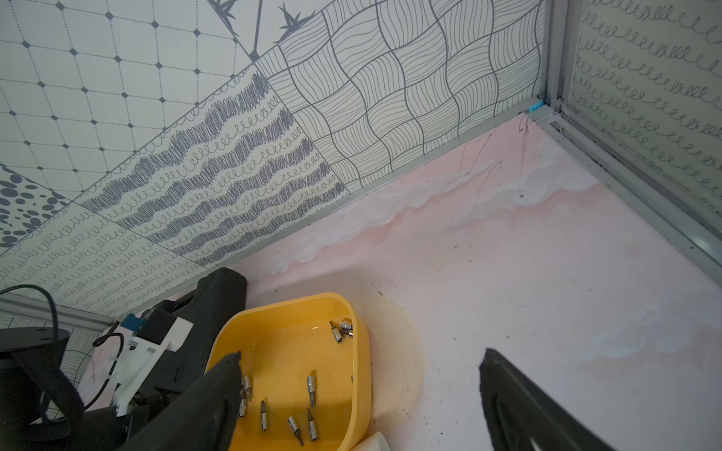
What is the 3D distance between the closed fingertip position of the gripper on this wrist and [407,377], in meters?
0.245

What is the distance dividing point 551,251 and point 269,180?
1.458 feet

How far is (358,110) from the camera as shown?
16.07 inches

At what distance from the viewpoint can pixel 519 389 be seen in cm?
7.3

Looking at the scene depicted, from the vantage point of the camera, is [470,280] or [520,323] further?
[470,280]

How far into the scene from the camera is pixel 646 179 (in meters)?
0.320

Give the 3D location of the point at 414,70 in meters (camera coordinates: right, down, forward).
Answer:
(0.087, -0.211, 0.381)

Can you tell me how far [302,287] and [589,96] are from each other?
0.538m

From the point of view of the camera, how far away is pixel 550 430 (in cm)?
6.1

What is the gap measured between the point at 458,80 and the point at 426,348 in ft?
1.226

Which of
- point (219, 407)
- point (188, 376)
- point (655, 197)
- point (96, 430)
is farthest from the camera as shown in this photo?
point (188, 376)

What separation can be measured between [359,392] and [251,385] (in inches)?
8.49

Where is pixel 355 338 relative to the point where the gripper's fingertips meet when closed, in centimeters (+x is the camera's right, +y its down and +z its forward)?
(-0.3, 7.4, 18.9)

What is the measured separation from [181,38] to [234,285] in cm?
36.3

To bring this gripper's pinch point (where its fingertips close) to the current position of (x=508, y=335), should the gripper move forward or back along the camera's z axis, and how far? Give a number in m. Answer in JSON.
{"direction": "forward", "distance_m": 0.179}

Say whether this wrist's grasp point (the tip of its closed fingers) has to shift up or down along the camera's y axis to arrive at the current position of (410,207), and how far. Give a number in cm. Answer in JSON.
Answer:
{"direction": "up", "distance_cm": 7.1}

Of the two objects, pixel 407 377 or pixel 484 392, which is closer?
pixel 484 392

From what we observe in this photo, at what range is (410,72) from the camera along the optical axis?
0.382 metres

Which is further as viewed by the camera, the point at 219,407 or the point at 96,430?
the point at 96,430

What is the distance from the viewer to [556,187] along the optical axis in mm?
330

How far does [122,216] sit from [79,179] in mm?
86

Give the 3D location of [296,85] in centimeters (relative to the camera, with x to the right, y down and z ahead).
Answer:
(-8.9, -18.2, 36.7)

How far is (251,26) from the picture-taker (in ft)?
1.023

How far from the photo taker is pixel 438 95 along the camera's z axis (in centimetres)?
41.4

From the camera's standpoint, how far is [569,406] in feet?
0.749

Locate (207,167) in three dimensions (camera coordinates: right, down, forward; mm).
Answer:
(-260, -85, 437)

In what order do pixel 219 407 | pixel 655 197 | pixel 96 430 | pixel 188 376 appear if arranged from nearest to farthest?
pixel 219 407 < pixel 96 430 < pixel 655 197 < pixel 188 376
